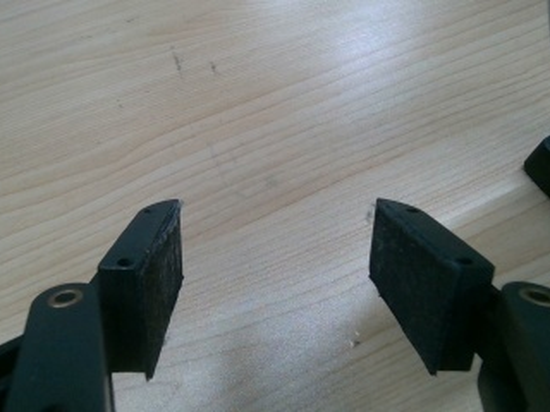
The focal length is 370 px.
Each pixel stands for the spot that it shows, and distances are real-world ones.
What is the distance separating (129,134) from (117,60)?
0.253 ft

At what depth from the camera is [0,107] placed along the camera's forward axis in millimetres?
235

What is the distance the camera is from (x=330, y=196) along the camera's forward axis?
177 millimetres

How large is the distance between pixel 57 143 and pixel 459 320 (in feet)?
0.730

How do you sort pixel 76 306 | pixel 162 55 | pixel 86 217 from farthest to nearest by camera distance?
1. pixel 162 55
2. pixel 86 217
3. pixel 76 306

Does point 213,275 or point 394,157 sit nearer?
point 213,275

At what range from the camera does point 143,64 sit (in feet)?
0.806

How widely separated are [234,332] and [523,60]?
8.33 inches

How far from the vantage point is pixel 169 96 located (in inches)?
8.87

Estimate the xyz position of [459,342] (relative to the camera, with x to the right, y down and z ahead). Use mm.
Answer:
(36, 27, 77)

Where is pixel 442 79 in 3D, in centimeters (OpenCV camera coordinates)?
(9.1, -7.0, 21.4)

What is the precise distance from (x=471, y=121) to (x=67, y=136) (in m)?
0.223

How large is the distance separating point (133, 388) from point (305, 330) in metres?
0.069

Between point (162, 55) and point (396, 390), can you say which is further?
point (162, 55)

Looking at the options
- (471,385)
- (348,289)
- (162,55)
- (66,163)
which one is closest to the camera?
(471,385)

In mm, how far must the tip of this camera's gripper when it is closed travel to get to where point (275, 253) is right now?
50

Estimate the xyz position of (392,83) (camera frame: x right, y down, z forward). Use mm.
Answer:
(65, -69, 215)

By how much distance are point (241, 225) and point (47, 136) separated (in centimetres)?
14.1

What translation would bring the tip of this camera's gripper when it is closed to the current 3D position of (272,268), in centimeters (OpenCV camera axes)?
(0.0, 1.9, 4.5)

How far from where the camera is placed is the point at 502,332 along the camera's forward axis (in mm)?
68

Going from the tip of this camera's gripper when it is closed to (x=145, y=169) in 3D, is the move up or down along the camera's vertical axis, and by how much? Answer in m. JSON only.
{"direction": "up", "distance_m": 0.027}

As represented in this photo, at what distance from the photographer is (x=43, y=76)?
0.249 meters

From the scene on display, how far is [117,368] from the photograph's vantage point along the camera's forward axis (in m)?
0.074

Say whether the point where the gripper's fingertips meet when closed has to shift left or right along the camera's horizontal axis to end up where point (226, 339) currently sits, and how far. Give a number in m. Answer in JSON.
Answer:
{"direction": "left", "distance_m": 0.018}

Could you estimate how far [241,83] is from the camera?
22.7cm

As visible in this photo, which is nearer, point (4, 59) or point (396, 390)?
point (396, 390)

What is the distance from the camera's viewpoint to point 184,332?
146 millimetres
